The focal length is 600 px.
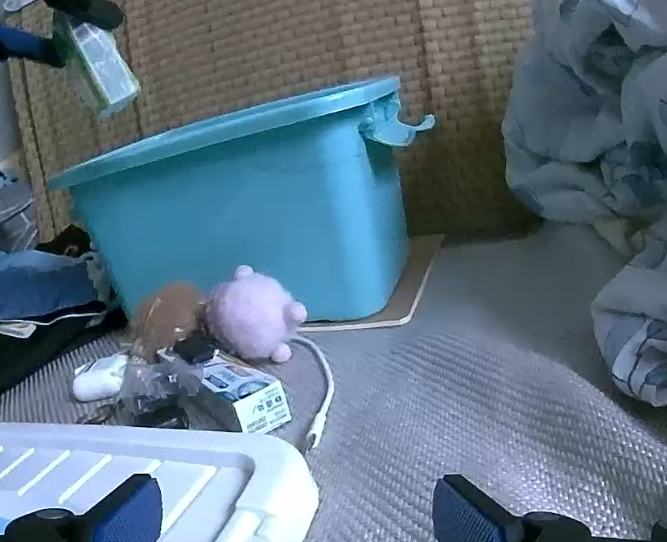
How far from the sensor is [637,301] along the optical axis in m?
0.27

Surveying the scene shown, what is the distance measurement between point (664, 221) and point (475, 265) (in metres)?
0.16

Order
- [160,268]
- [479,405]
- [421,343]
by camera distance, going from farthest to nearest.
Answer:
[160,268] > [421,343] > [479,405]

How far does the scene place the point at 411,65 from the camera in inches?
22.86

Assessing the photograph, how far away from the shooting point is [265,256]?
16.03 inches

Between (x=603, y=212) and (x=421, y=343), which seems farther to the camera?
(x=603, y=212)

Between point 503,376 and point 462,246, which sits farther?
point 462,246

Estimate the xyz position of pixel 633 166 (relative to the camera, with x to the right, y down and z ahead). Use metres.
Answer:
(0.193, -0.072, 0.350)

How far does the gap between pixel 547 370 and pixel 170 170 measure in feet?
0.89

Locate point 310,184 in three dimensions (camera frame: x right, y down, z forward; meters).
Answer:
(-0.014, -0.055, 0.377)

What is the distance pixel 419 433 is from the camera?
26.9cm

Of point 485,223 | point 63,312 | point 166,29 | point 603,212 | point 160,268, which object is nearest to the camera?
point 603,212

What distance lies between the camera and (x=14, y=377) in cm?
44.2

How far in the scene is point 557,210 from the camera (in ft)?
1.42

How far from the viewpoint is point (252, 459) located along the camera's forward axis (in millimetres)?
238

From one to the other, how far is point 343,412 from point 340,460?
4.5cm

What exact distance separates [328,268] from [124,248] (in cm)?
16.0

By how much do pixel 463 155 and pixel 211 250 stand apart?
0.952 ft

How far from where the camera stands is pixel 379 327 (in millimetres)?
401

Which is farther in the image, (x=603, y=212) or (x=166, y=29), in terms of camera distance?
(x=166, y=29)

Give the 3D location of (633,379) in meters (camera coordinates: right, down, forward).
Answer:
(0.133, 0.044, 0.238)

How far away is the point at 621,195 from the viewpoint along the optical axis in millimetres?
377

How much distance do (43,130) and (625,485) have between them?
2.459 ft
